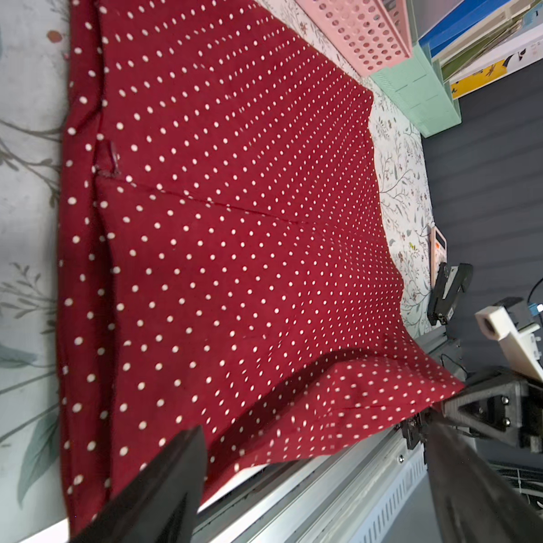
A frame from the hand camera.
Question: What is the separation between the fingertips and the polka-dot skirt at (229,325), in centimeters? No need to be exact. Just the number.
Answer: 13

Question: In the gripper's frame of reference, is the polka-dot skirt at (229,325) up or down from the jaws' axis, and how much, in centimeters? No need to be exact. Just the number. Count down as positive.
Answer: 4

